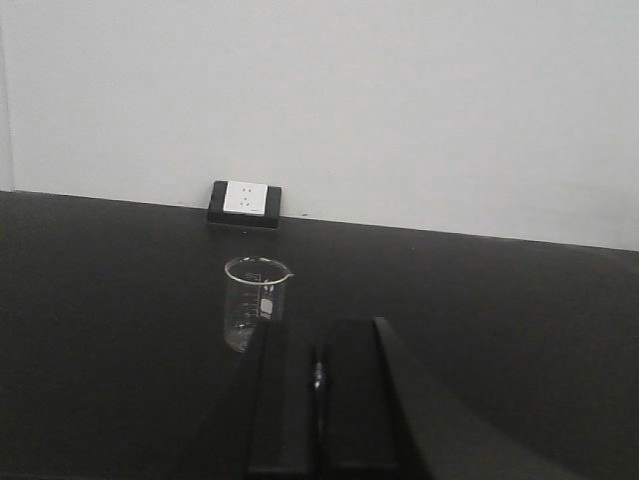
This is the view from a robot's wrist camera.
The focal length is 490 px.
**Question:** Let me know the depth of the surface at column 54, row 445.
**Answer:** 16.4 inches

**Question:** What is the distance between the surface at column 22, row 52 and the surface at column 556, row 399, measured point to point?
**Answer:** 43.2 inches

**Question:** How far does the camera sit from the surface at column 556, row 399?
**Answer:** 22.3 inches

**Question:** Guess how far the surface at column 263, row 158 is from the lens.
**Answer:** 42.0 inches

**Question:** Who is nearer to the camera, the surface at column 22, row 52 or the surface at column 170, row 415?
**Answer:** the surface at column 170, row 415

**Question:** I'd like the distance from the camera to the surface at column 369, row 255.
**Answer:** 37.0 inches

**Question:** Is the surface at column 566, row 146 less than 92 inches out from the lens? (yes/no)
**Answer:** yes

